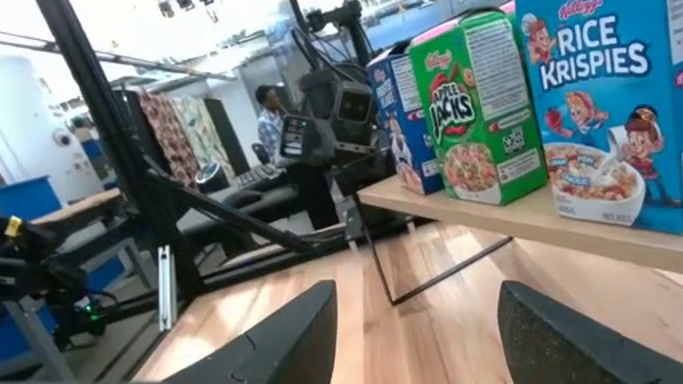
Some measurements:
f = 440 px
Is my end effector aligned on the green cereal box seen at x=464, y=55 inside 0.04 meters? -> no
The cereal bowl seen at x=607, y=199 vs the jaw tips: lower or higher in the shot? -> higher
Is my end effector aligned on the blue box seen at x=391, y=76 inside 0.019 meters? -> no
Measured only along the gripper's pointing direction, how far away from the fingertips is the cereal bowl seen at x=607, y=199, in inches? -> approx. 4.8 inches
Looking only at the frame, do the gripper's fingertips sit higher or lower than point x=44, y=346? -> higher
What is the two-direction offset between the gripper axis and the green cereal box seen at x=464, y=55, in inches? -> right: 1.8 inches, then up: 2.4 inches
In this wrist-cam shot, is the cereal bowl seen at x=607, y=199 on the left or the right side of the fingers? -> right
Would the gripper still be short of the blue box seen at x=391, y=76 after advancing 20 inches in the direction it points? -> no
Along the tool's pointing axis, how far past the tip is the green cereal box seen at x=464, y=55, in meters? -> approx. 0.209 meters
